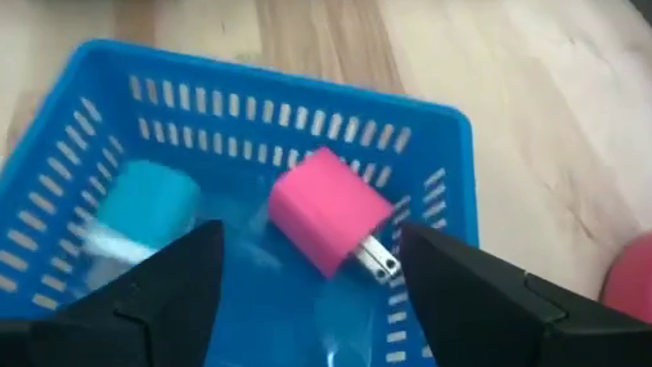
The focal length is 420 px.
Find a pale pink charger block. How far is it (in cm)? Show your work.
Pixel: (328, 210)
Opposite edges: (288, 172), (359, 241)
Apparent span = √((359 - 288)² + (241 - 172)²) = 99 px
Real span ≈ 3.8 cm
Depth = focal length · real span / apparent span = 420 · 3.8 / 99 = 16.1 cm
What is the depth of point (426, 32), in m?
0.264
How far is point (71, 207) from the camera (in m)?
0.160
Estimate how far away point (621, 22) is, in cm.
28.4
